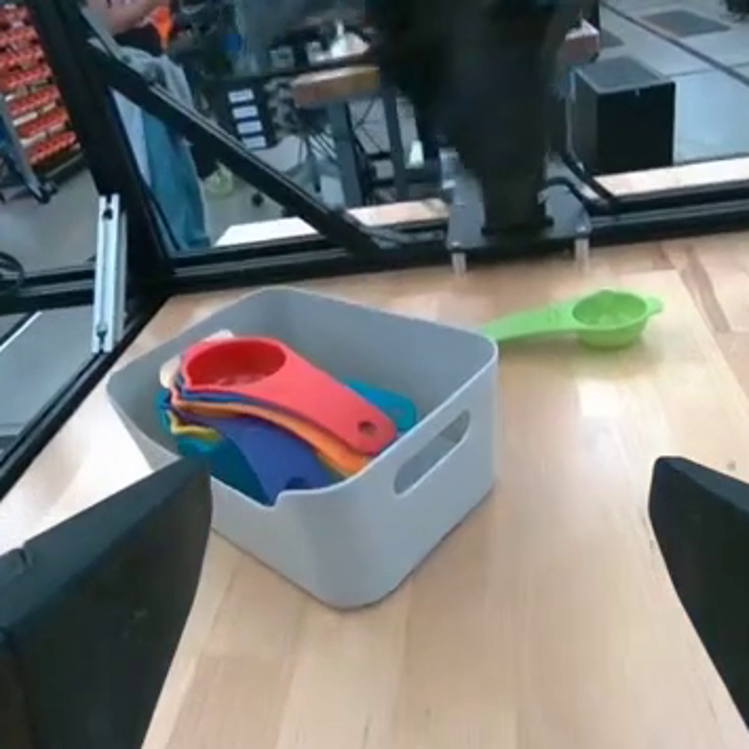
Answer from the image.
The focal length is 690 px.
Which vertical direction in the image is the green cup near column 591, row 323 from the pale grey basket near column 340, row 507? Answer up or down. Up.
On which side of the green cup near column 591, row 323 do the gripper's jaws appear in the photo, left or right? Left.
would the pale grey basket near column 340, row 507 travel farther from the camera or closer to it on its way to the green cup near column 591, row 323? Farther.
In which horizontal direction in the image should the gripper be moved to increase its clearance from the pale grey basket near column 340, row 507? Right.
